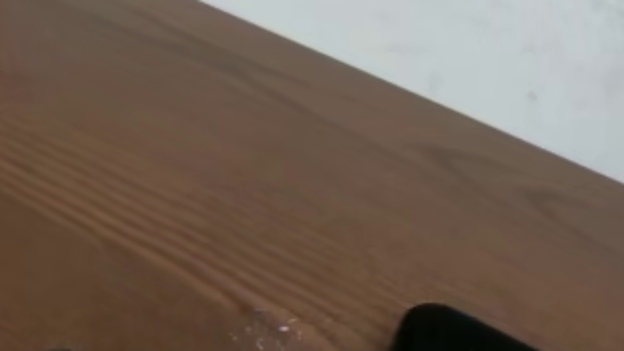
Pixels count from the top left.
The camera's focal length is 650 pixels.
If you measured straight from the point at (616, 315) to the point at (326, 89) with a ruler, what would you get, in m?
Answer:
Estimated: 0.290 meters.
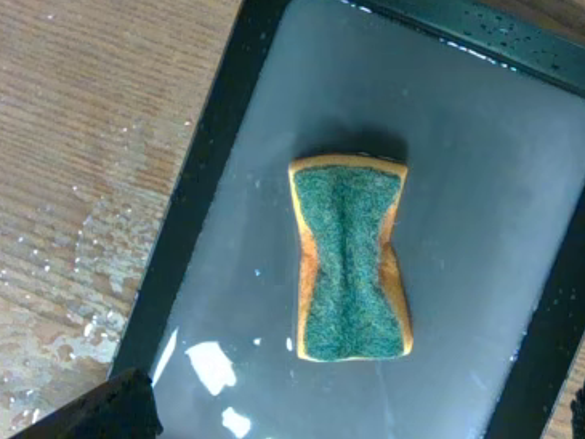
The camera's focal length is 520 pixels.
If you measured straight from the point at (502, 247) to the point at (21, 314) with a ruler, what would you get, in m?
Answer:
Estimated: 0.241 meters.
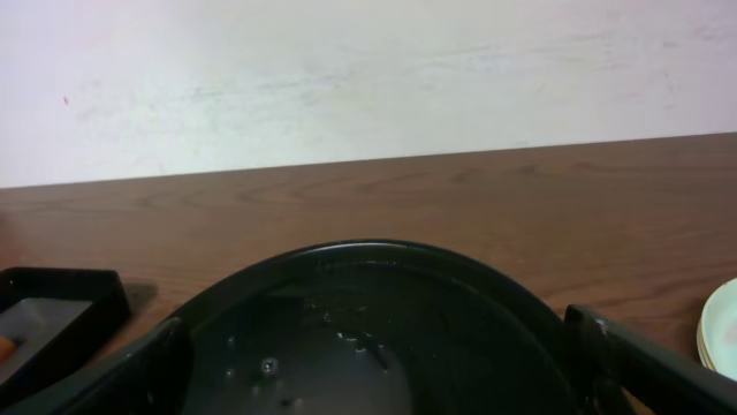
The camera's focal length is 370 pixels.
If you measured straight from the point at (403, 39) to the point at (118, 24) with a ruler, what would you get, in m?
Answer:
Estimated: 0.448 meters.
